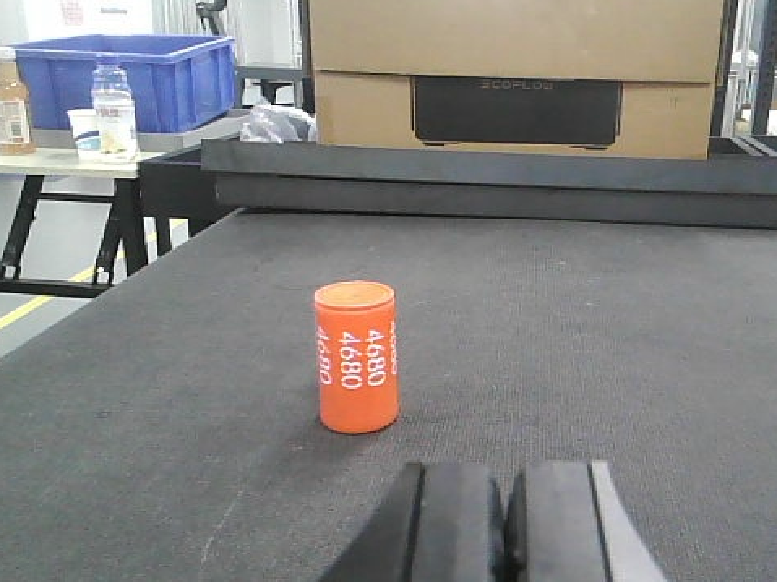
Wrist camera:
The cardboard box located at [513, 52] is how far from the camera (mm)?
895 mm from the camera.
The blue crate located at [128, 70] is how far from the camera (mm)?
1453 mm from the camera.
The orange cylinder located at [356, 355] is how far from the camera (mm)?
438 mm from the camera.
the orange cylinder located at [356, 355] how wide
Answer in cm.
Approximately 4.4 cm.
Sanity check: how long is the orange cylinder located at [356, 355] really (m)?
close to 0.087 m
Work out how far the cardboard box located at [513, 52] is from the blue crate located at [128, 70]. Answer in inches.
Looks like 35.0 in.
